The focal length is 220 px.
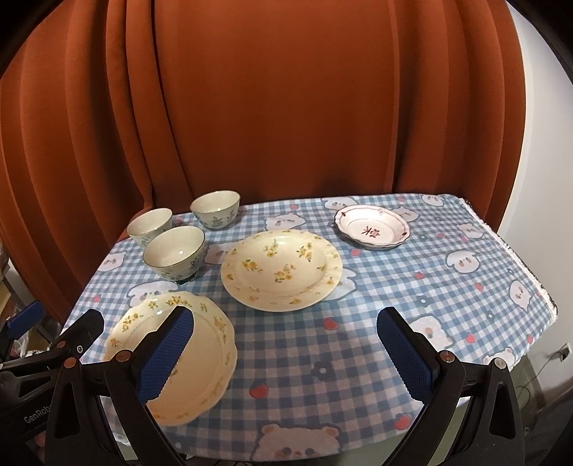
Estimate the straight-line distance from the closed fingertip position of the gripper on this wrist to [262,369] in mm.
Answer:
174

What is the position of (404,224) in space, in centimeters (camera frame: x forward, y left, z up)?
(44.8, -27.3, 4.8)

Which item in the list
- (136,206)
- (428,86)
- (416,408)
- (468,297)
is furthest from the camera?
(136,206)

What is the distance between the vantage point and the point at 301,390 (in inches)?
8.87

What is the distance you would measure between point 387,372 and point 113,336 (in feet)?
1.297

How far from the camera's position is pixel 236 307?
33.5 cm

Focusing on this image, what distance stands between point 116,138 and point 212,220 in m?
0.433

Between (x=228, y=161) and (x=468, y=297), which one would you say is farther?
(x=228, y=161)

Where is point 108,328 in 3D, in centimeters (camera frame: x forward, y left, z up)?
(28.5, 31.9, -15.0)

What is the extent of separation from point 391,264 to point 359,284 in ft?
0.313

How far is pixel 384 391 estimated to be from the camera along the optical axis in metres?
0.209

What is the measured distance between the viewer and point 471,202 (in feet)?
1.841

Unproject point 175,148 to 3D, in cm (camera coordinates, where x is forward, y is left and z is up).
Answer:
(47.4, 27.7, 24.7)

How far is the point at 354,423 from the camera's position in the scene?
0.596ft

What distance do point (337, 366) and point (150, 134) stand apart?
61.6 centimetres

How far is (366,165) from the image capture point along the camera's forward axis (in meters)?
0.565

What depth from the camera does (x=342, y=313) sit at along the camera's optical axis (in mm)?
315

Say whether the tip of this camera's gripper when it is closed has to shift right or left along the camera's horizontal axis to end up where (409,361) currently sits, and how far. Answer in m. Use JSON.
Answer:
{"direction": "right", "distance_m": 0.050}

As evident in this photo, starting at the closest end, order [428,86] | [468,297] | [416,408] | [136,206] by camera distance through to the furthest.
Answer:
1. [416,408]
2. [468,297]
3. [428,86]
4. [136,206]

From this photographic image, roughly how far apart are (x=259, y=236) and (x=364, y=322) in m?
0.252

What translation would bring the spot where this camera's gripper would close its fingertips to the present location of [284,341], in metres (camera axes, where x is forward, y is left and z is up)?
(0.155, 0.000, -0.095)

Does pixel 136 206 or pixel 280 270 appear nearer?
pixel 280 270

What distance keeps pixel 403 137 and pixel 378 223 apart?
0.976 feet

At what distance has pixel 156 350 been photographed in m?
0.070

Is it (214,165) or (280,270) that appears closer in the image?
(280,270)

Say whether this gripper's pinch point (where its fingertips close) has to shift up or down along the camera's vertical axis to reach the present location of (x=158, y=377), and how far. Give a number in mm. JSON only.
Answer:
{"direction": "down", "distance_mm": 17}

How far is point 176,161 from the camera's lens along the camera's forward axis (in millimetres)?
495
